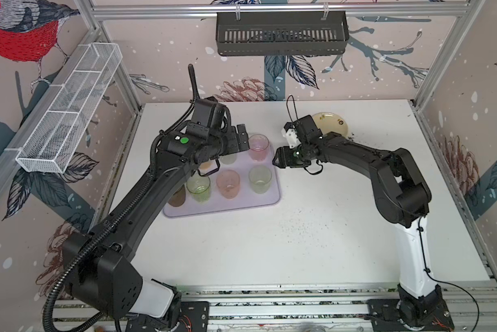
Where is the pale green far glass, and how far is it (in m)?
(260, 177), 0.992 m
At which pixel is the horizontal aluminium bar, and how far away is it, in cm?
(99, 10), 93.6 cm
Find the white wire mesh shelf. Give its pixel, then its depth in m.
(48, 147), 0.706 m
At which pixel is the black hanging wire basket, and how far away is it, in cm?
(262, 34), 107.4 cm
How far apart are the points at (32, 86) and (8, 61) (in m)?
0.077
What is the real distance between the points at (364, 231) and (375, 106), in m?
0.548
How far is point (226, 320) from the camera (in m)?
0.751
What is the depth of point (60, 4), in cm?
83.4
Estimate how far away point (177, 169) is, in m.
0.514
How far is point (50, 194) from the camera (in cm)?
79.0
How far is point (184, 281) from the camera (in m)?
0.811
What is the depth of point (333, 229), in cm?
89.6
